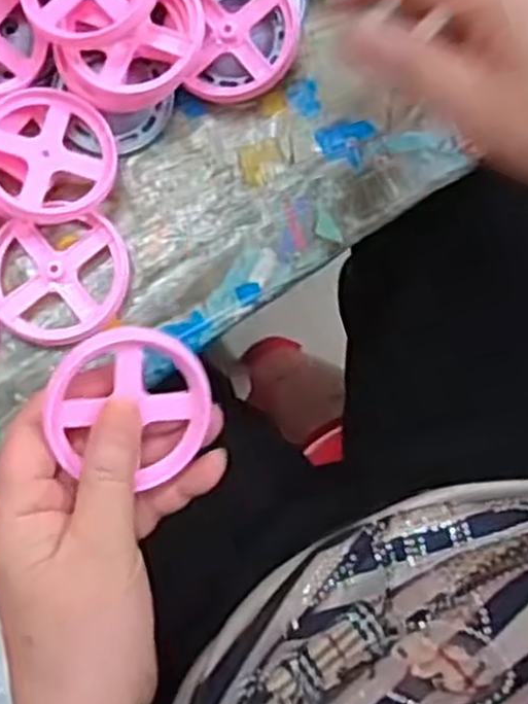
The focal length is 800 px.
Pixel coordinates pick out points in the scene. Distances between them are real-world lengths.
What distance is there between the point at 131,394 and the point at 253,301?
0.287 ft

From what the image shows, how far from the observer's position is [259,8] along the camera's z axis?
0.36m

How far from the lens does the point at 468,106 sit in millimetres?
291

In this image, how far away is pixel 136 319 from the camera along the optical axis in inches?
14.24

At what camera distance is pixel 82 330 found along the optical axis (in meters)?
0.35

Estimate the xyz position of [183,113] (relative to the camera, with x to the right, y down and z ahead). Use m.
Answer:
(-0.038, -0.114, 0.371)

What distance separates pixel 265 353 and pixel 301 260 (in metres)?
0.64

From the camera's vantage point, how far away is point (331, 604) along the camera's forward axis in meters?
0.33

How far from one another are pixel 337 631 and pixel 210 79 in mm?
242

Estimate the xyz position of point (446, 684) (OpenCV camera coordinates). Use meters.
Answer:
(0.049, 0.090, 0.250)

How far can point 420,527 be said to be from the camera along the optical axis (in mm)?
334

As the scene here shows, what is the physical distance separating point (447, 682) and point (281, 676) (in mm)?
76

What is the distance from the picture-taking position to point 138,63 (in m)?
0.36

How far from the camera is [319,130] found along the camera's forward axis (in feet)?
1.24

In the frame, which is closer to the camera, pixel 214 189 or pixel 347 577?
pixel 347 577

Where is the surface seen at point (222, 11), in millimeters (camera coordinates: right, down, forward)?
(-19, -162, 363)

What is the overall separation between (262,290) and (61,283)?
0.306 ft

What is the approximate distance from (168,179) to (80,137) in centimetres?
4.7

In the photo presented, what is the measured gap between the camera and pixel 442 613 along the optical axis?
0.873ft
